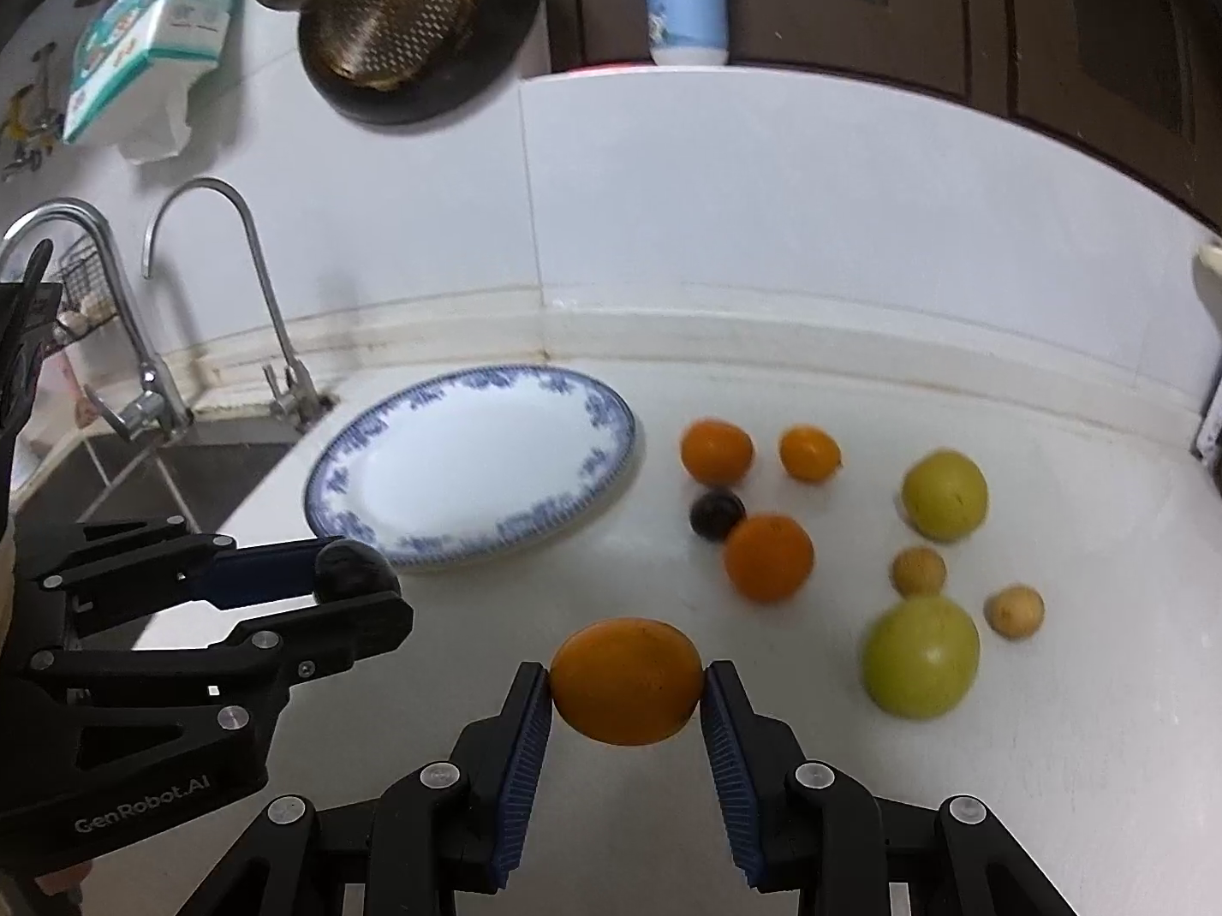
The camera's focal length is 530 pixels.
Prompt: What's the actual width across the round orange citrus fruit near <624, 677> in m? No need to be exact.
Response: That'd be about 0.03 meters.

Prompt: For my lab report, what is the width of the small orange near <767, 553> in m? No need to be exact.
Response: 0.04 meters, roughly.

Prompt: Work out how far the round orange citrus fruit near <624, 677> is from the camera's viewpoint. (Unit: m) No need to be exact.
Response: It's roughly 0.10 meters from the lens.

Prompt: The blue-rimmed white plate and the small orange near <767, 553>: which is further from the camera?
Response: The blue-rimmed white plate is further.

